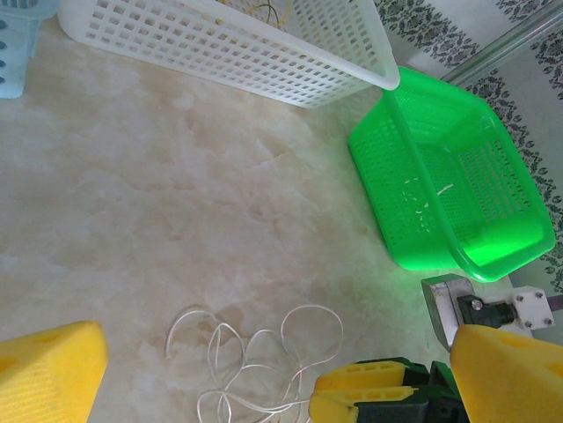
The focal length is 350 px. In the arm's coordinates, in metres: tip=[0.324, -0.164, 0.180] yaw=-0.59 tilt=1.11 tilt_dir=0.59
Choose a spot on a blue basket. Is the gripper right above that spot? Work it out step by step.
Blue basket: at (22, 17)
Where the gripper would land: (112, 377)
Error right in the image ≈ -0.103 m
Error up in the image ≈ 0.155 m
Image right, in the arm's axes = (cos(yaw), sin(yaw)) = (cos(-0.59), sin(-0.59)) = (0.831, -0.556)
Image up, in the arm's axes = (-sin(yaw), cos(yaw)) = (0.556, 0.831)
Move = error right × image right + error up × image up = -0.103 × (0.831, -0.556) + 0.155 × (0.556, 0.831) = (0.001, 0.186) m
Target = tip + move = (0.324, -0.164) + (0.001, 0.186) = (0.325, 0.022) m
Distance to move = √(0.001² + 0.186²) = 0.186 m
Lined up (within 0.02 m)? 0.186 ≥ 0.02, so no
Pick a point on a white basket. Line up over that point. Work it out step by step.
White basket: at (335, 35)
Where the gripper would land: (112, 377)
Error right in the image ≈ 0.151 m
Error up in the image ≈ 0.387 m
Image right, in the arm's axes = (cos(yaw), sin(yaw)) = (cos(-0.59), sin(-0.59)) = (0.831, -0.556)
Image up, in the arm's axes = (-sin(yaw), cos(yaw)) = (0.556, 0.831)
Move = error right × image right + error up × image up = 0.151 × (0.831, -0.556) + 0.387 × (0.556, 0.831) = (0.341, 0.238) m
Target = tip + move = (0.324, -0.164) + (0.341, 0.238) = (0.665, 0.074) m
Distance to move = √(0.341² + 0.238²) = 0.416 m
Lined up to begin with (within 0.02 m)? 0.416 ≥ 0.02, so no
